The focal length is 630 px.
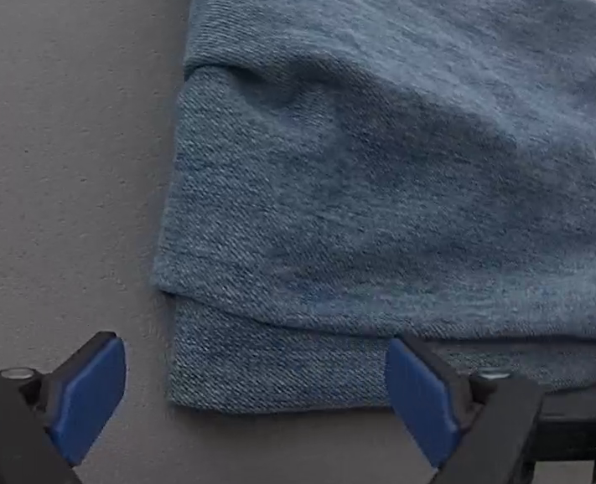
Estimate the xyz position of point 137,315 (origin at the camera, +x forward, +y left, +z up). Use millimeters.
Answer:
(205, 53, -25)

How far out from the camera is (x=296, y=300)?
0.207 m

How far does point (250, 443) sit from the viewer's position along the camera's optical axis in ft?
0.678

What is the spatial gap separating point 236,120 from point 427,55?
0.305 feet

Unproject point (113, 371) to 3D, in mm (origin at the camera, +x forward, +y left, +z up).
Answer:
(126, 38, -28)

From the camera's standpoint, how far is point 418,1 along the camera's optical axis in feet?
0.879

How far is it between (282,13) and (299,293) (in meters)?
0.100

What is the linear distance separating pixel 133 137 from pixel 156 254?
2.02 inches

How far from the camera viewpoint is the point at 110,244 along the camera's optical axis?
0.208m

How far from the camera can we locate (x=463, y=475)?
0.073m

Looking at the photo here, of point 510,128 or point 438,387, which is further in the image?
point 510,128

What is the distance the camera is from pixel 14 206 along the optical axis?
19.7 centimetres

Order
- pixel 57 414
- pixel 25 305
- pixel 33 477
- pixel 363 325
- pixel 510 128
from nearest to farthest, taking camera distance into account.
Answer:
pixel 33 477 → pixel 57 414 → pixel 25 305 → pixel 363 325 → pixel 510 128

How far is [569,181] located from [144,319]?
19.4cm

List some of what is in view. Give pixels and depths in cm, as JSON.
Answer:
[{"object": "folded jeans", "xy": [390, 166], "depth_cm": 22.5}]

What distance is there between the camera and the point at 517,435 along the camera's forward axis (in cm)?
8.3

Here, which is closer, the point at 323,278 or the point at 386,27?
the point at 323,278

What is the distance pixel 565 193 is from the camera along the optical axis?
0.265 meters
